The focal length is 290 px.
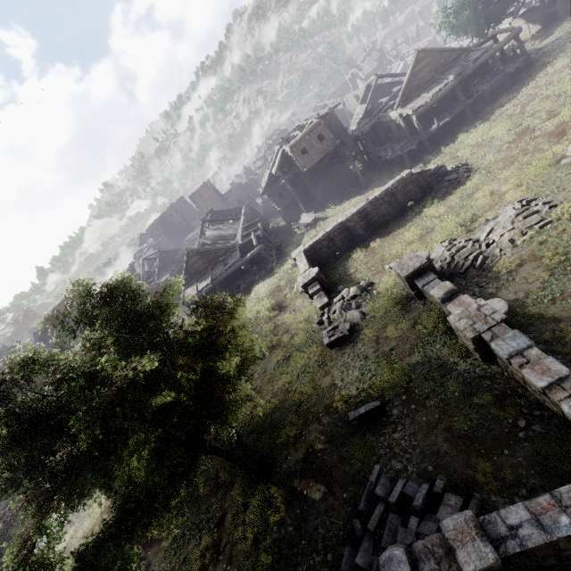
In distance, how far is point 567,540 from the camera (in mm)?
4719

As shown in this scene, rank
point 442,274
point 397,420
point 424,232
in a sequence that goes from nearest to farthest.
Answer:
point 397,420 < point 442,274 < point 424,232

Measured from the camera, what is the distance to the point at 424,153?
2992cm

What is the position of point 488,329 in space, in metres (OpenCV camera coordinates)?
(6.43, 1.40, 9.05)

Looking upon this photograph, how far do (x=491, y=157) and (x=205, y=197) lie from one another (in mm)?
52596

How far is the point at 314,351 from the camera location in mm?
15602

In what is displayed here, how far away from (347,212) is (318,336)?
1108cm

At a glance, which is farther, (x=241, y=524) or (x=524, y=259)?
(x=524, y=259)

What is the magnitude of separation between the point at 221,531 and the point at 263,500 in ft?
7.47

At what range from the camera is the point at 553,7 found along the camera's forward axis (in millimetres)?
32406

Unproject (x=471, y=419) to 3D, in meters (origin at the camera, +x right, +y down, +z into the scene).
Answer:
(5.66, 4.08, 8.68)

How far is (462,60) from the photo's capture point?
90.7 feet

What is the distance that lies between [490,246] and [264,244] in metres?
21.8

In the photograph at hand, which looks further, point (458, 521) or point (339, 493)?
point (339, 493)

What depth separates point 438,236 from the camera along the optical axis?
55.8 ft

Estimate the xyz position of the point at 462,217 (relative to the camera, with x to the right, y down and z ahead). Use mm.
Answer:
(10090, -3889, 16266)

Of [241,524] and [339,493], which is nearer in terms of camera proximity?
[339,493]

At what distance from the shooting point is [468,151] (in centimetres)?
2331

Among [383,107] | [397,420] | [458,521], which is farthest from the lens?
[383,107]

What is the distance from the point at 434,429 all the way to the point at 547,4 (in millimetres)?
51446

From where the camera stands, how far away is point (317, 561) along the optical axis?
8.09 metres

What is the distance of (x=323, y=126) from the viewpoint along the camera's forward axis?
3155 centimetres

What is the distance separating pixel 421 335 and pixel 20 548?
44.4 feet
